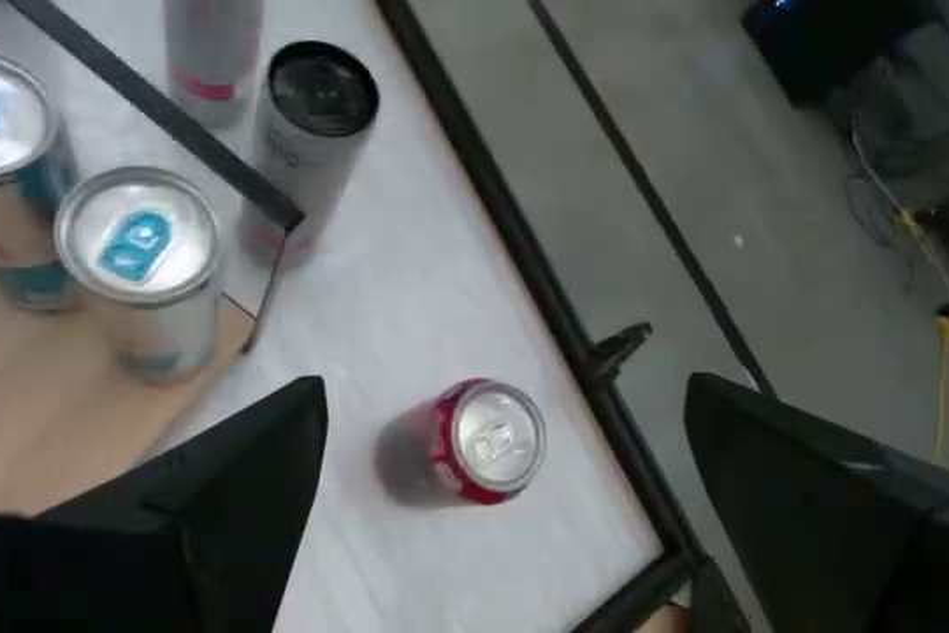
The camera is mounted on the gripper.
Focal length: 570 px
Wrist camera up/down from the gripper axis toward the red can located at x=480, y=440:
down
